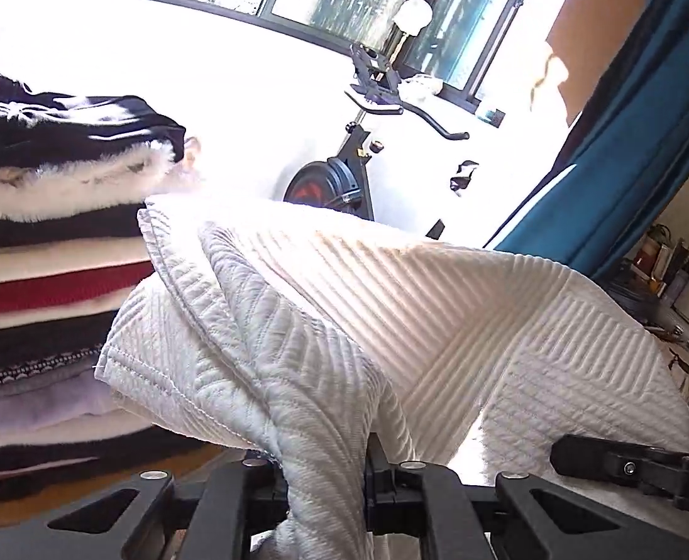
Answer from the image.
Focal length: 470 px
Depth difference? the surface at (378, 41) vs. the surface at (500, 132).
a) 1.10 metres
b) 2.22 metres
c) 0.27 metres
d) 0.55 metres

a)

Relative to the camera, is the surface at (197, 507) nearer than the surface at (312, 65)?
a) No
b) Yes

b)

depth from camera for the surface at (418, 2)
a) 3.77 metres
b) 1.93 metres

b)

